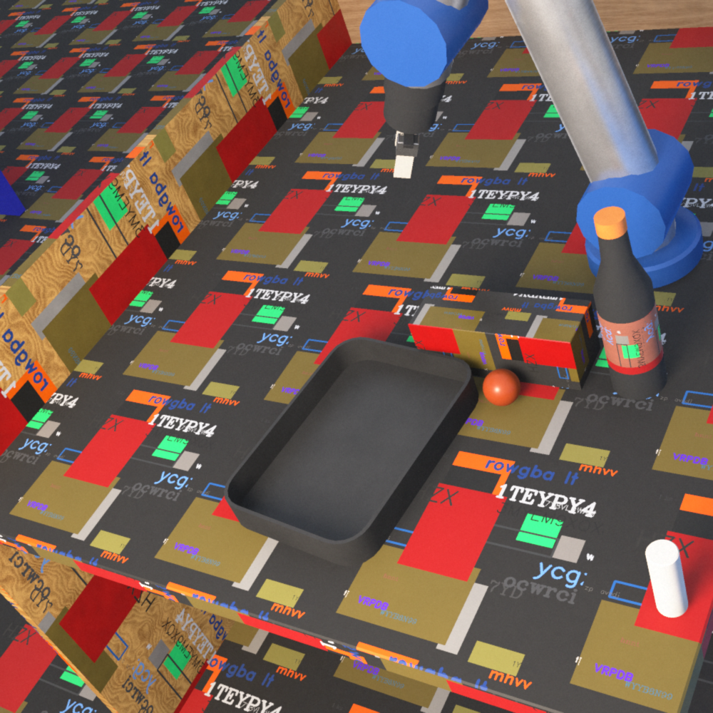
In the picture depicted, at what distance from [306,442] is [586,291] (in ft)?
1.29

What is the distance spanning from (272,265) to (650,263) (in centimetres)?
56.5

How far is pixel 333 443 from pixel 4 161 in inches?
113.12

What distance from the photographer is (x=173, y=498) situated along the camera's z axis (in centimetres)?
124.9

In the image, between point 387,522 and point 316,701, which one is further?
point 316,701

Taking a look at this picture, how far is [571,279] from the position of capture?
4.308 ft

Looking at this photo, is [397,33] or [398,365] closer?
[397,33]

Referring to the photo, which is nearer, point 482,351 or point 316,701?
point 482,351

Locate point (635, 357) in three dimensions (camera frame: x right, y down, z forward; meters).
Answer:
(0.294, 0.001, 1.092)

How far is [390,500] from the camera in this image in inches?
43.09

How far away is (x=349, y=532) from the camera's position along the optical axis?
112.3cm

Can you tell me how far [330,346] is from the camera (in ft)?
4.47

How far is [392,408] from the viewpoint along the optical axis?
4.069 feet

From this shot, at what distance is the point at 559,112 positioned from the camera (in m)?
1.17

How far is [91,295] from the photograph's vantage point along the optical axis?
59.72 inches

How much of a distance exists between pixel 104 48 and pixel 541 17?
3.46 m

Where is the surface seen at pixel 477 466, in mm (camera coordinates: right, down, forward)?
(133, 121, 1138)
